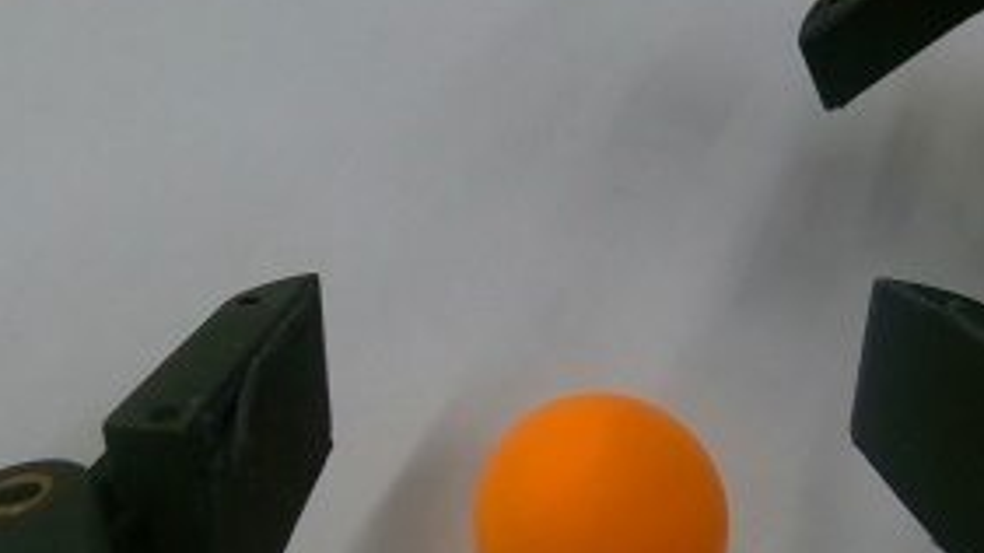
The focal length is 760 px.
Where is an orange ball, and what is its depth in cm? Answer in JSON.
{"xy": [604, 523], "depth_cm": 10.6}
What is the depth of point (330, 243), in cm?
17.2
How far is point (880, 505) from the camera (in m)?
0.15
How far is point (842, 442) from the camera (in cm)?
16.3
